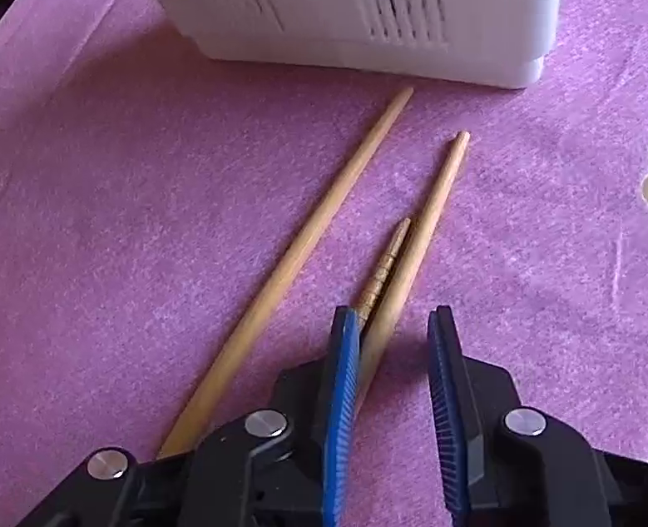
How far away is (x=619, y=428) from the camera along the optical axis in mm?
108

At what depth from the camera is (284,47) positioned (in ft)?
0.534

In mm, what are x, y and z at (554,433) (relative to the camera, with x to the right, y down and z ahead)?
(37, 29, 75)

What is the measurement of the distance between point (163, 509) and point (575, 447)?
65 millimetres

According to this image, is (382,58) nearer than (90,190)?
Yes

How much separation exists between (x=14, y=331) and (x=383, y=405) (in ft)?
0.469

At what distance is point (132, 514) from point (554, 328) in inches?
4.13

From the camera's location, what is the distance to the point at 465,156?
0.144 meters

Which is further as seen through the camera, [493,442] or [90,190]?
[90,190]

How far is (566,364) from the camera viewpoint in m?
0.118

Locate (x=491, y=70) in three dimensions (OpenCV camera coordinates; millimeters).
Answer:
(49, -57, 139)

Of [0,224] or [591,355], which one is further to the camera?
[0,224]

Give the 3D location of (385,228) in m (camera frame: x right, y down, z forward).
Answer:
(0.017, -0.010, 0.144)

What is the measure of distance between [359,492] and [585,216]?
96 mm

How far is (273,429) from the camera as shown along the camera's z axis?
84 mm

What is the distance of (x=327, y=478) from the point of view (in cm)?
7.7

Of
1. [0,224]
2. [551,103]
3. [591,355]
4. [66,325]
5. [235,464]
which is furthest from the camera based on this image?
[0,224]

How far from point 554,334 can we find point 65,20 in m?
0.284

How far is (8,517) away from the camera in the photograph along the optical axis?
148mm

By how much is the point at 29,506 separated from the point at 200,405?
8.7 cm

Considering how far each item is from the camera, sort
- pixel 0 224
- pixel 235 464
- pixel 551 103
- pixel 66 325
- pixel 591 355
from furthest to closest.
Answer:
pixel 0 224
pixel 66 325
pixel 551 103
pixel 591 355
pixel 235 464

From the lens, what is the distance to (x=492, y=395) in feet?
0.291

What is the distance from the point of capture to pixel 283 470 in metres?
0.078
